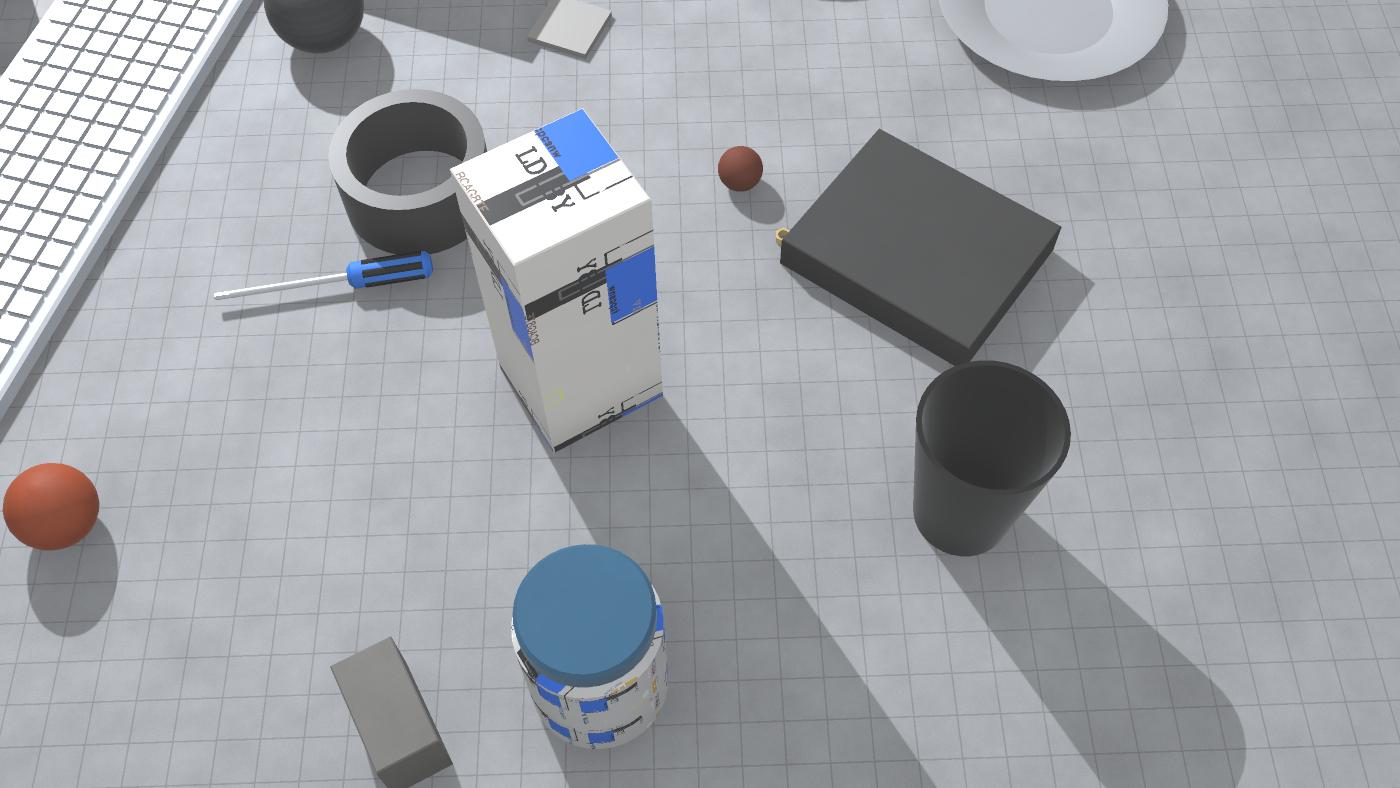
distance from the cup at (983, 448) to the jar at (591, 645) ... 26.7 cm.
the jar at (591, 645) or the cup at (983, 448) nearer camera ... The jar.
the screwdriver at (356, 274)–pixel (536, 393) distance ... 17.2 cm.
more distant: the screwdriver at (356, 274) or pixel (554, 615) ... The screwdriver at (356, 274).
lens-to-pixel (536, 393) distance ... 76.1 cm.
pixel (1323, 421) depth (from camera) ... 81.7 cm.
pixel (1139, 12) vs pixel (448, 495) closest ... Pixel (448, 495).
